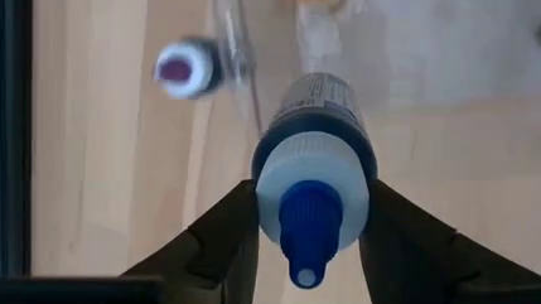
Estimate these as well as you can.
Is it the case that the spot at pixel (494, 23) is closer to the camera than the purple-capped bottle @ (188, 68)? No
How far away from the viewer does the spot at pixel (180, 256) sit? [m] 0.07
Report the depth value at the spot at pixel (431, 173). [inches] 12
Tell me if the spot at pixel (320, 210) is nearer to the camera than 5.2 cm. No
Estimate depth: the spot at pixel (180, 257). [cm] 7
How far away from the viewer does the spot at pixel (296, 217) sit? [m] 0.09
